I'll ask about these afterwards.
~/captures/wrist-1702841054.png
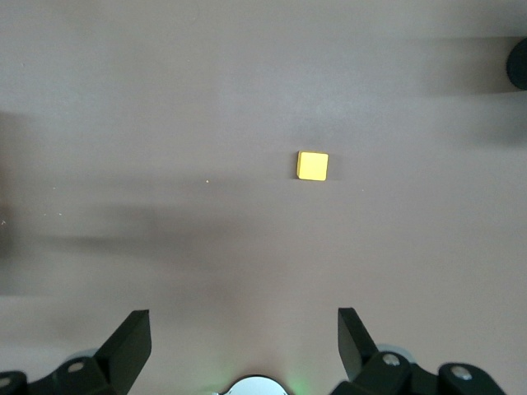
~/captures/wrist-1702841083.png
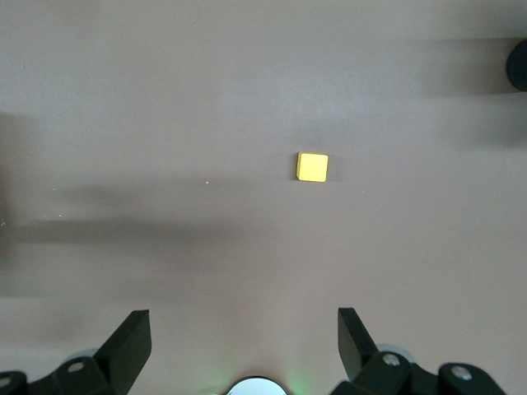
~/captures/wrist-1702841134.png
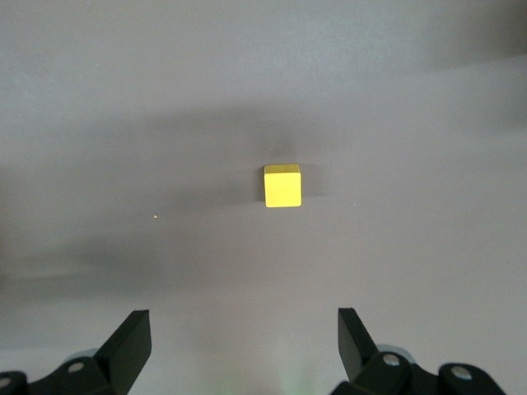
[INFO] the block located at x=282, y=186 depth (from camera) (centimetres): 44.3
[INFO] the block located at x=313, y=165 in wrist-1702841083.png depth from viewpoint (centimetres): 59.0
